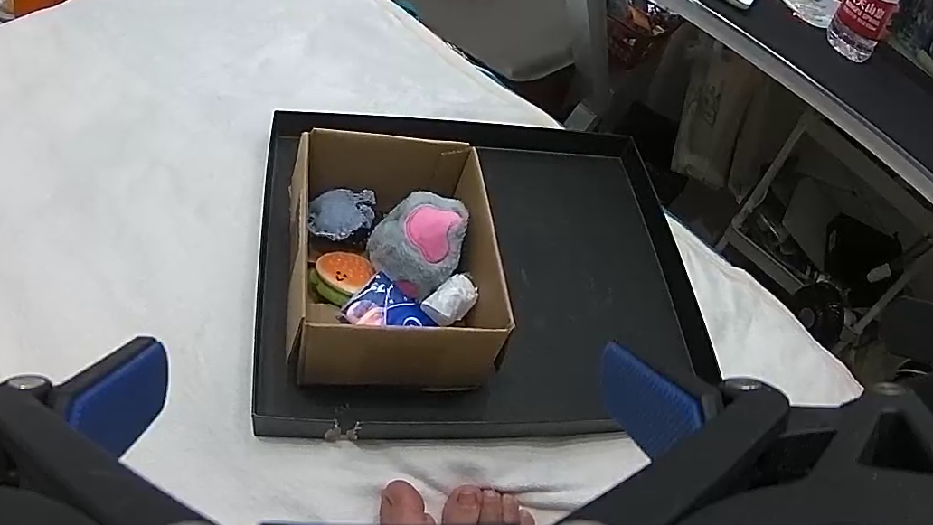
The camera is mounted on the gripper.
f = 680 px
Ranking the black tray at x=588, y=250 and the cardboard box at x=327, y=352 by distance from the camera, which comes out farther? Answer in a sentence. It's the black tray.
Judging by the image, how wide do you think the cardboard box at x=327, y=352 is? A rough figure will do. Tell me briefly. 166 mm or so.
